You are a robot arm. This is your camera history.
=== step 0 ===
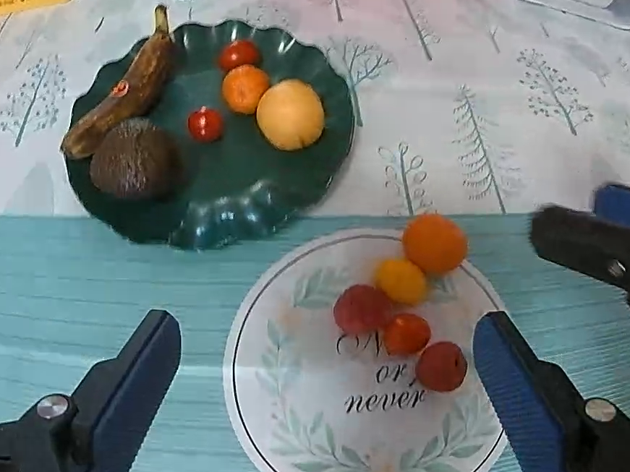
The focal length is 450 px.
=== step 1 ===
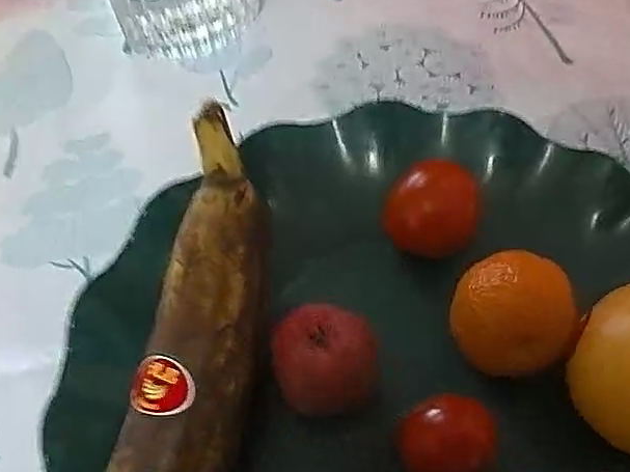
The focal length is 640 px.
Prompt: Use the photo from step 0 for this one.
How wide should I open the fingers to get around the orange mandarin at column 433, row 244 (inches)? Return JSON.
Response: {"value_in": 1.8}

